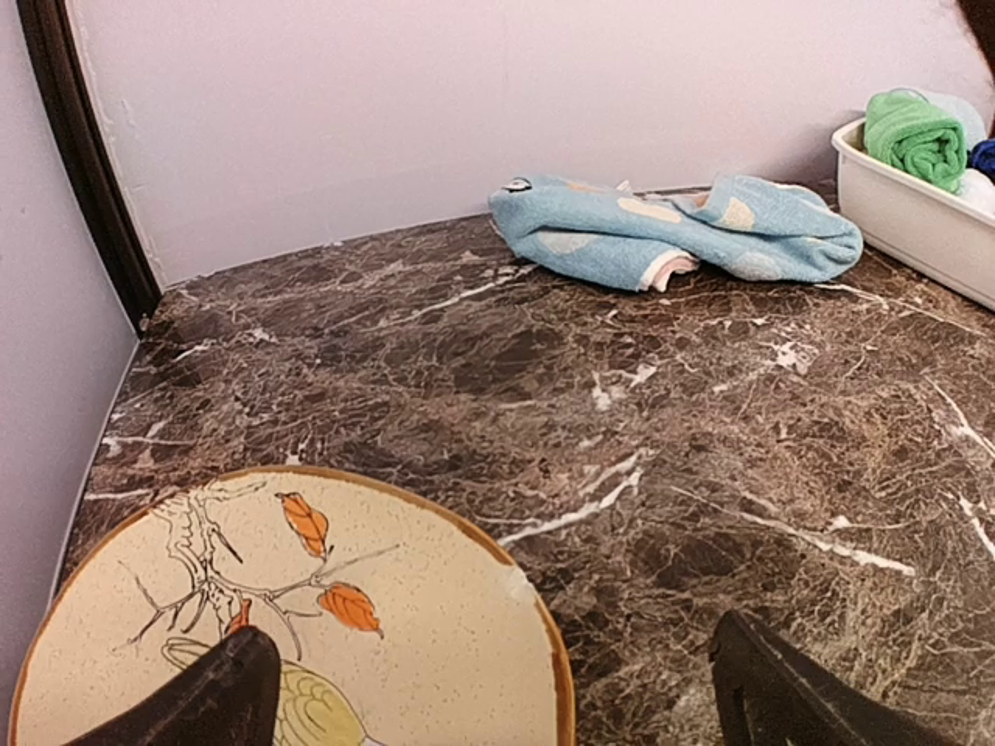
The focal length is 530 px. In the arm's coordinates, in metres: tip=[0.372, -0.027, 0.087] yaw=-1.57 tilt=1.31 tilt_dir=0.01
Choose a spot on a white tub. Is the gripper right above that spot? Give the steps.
White tub: pixel (910, 218)
Where the gripper would land: (508, 724)
Offset right in the image: about 0.321 m
Offset up in the image: about 0.271 m
Image right, in the arm's axes = (cos(yaw), sin(yaw)) = (cos(-1.57), sin(-1.57)) = (0.001, -1.000)
Image up, in the arm's axes = (-sin(yaw), cos(yaw)) = (1.000, 0.001)
Move = offset right * image right + offset up * image up = 0.321 * (0.001, -1.000) + 0.271 * (1.000, 0.001) = (0.271, -0.321) m
Goal = tip + move = (0.372, -0.027) + (0.271, -0.321) = (0.643, -0.348) m
Length of the move = sqrt(0.271^2 + (-0.321)^2) = 0.420 m
Lined up (within 0.02 m)? 0.420 >= 0.02, so no
